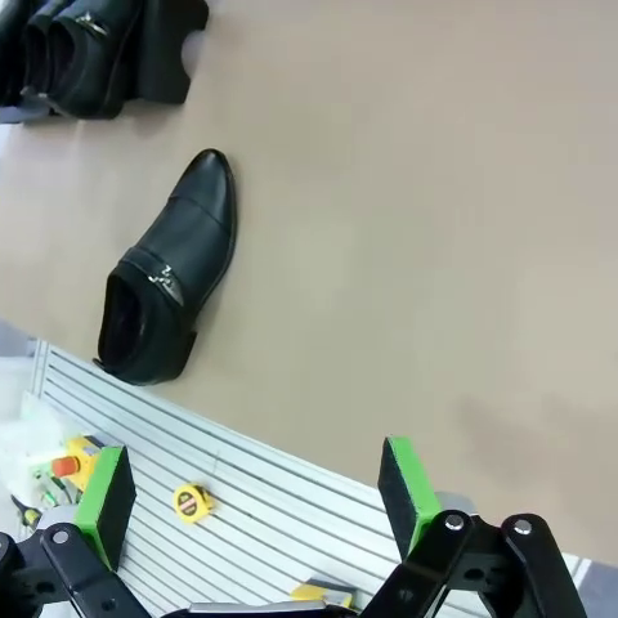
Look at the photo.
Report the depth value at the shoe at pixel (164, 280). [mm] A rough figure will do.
466 millimetres.

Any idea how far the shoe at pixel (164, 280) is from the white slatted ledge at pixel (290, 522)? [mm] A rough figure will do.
375 millimetres.

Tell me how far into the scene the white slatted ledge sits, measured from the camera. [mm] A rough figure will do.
602 millimetres.

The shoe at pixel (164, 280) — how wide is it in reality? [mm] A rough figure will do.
97 millimetres.

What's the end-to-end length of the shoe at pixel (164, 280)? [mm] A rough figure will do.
270 millimetres.

